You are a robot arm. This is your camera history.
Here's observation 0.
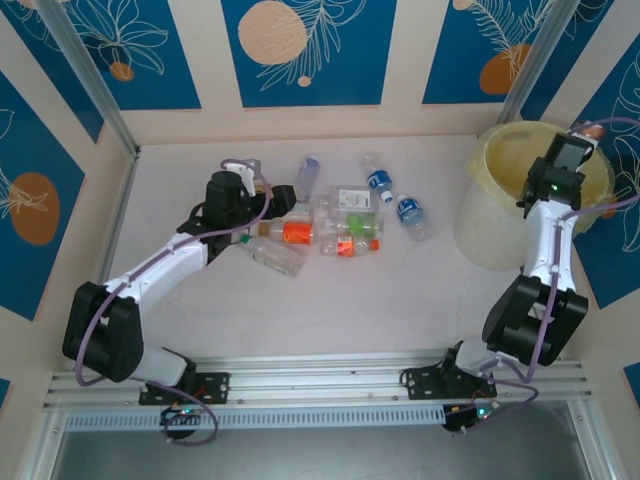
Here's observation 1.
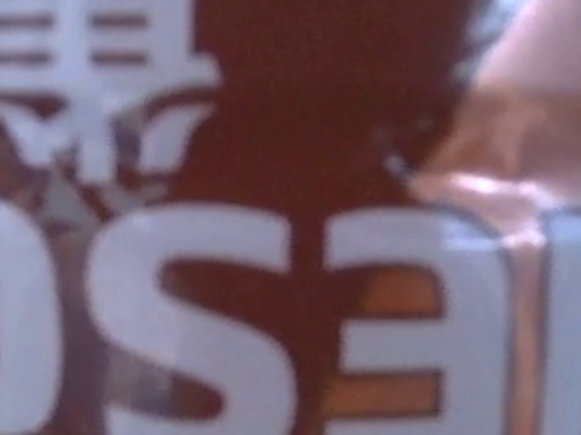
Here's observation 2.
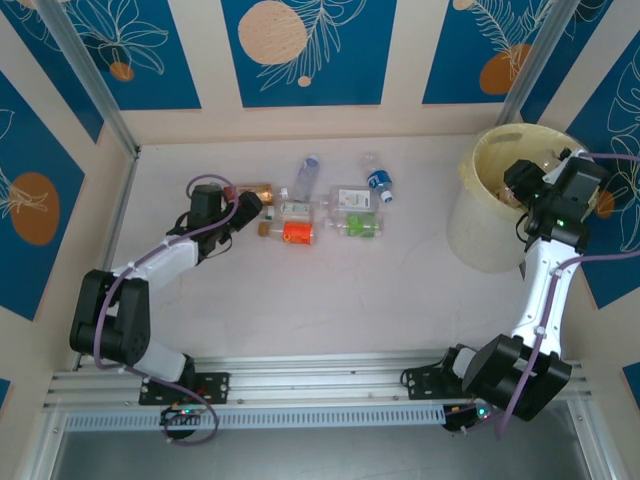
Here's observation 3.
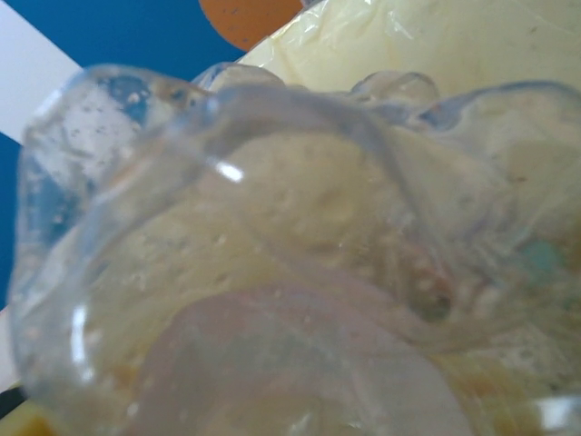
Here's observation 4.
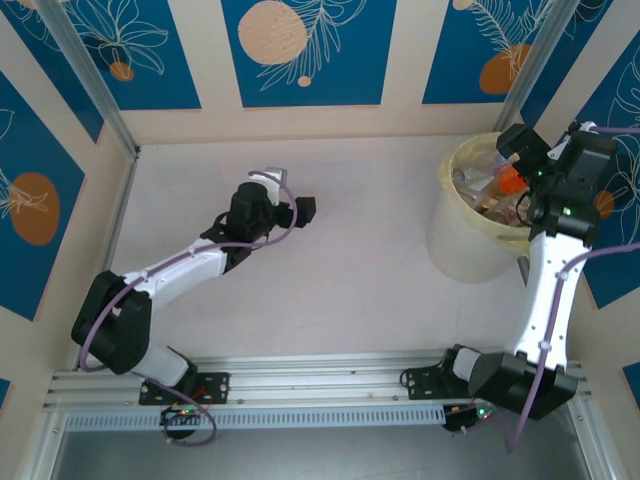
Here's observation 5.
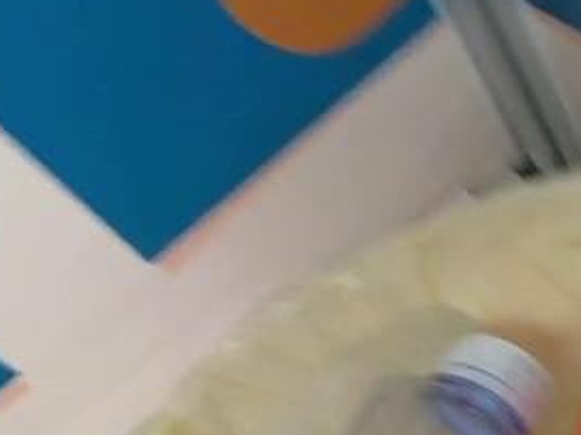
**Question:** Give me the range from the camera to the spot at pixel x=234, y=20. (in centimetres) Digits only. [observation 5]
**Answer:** 51.5

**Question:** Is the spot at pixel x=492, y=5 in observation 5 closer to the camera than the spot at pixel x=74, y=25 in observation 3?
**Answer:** no

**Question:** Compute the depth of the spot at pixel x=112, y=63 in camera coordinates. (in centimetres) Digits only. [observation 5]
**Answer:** 49.8

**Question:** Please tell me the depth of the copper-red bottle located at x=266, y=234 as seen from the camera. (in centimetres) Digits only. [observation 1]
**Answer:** 4.7

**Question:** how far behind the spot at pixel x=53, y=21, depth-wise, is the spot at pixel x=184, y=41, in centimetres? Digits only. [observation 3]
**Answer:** 5.8

